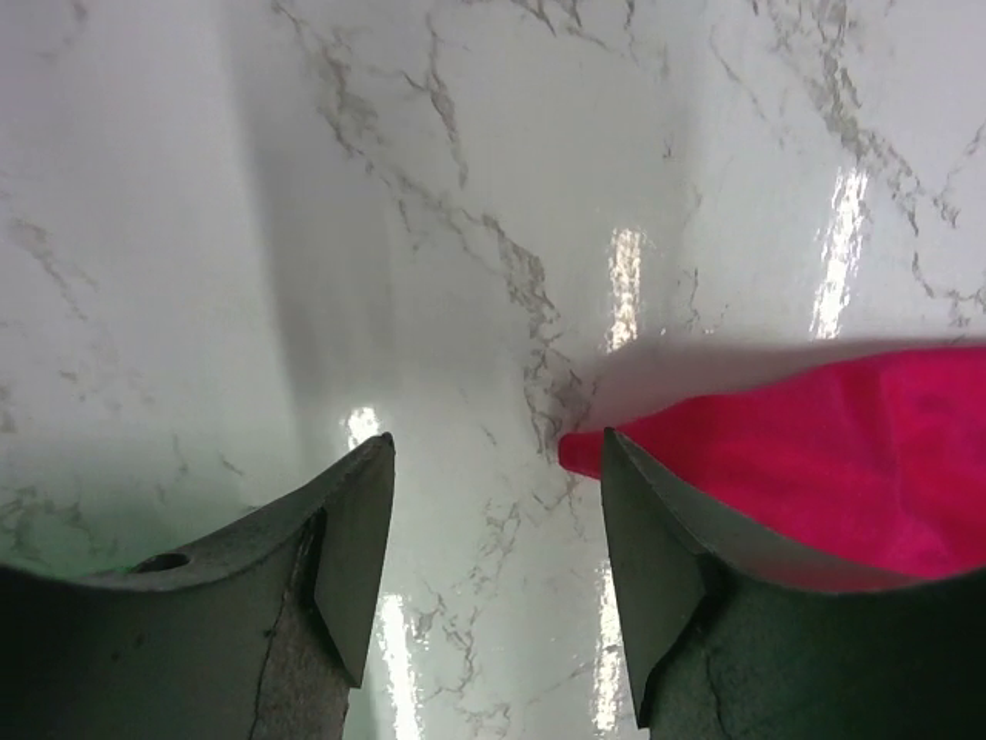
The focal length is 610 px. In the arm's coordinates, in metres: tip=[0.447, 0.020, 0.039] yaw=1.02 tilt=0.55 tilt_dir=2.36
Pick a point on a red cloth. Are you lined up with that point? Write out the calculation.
Red cloth: pixel (857, 455)
Going straight down, the gripper lands at: (483, 406)
Error right in the picture: about 0.117 m
Error up in the picture: about -0.020 m
Picture right, in the arm's axes = (cos(yaw), sin(yaw)) = (cos(1.02), sin(1.02)) = (0.523, 0.852)
Picture up, in the arm's axes = (-sin(yaw), cos(yaw)) = (-0.852, 0.523)
Move = error right * picture right + error up * picture up = 0.117 * (0.523, 0.852) + (-0.020) * (-0.852, 0.523) = (0.078, 0.089) m
Goal = tip + move = (0.447, 0.020) + (0.078, 0.089) = (0.525, 0.109) m
Distance to move = sqrt(0.078^2 + 0.089^2) = 0.118 m
Lined up (within 0.02 m)? 0.118 >= 0.02, so no
